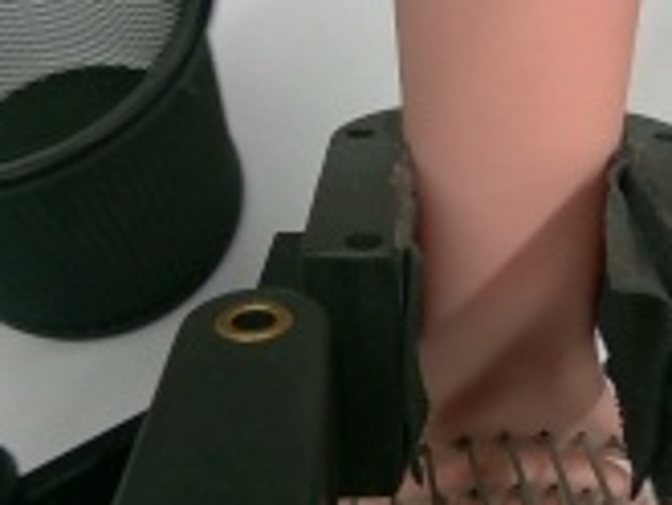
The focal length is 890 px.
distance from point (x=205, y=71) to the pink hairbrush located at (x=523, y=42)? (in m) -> 0.122 m
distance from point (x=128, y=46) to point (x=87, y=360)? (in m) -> 0.087 m
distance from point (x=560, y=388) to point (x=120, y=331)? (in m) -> 0.167 m
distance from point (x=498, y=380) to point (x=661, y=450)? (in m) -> 0.024 m
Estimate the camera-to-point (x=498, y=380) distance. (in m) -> 0.101 m
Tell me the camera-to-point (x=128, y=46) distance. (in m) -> 0.255 m
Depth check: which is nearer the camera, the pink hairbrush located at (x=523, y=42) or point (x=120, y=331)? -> The pink hairbrush located at (x=523, y=42)
